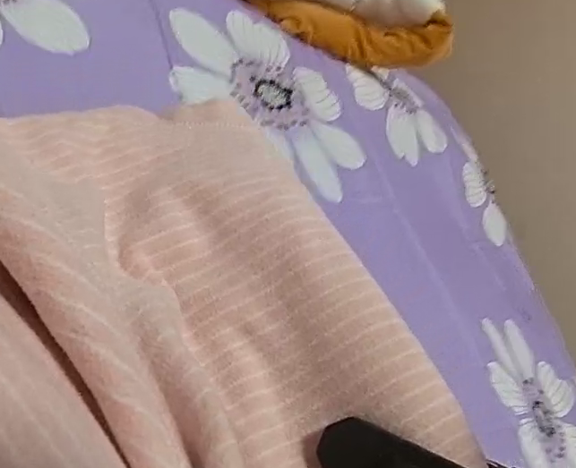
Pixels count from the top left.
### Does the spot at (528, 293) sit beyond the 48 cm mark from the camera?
Yes

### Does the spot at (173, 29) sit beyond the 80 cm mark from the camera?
No

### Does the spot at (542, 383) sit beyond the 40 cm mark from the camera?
Yes

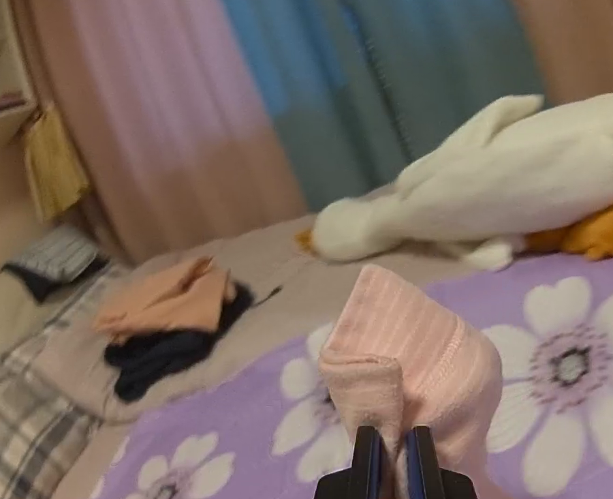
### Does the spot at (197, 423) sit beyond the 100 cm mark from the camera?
No

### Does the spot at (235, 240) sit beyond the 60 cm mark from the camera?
Yes

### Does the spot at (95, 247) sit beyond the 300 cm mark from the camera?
No

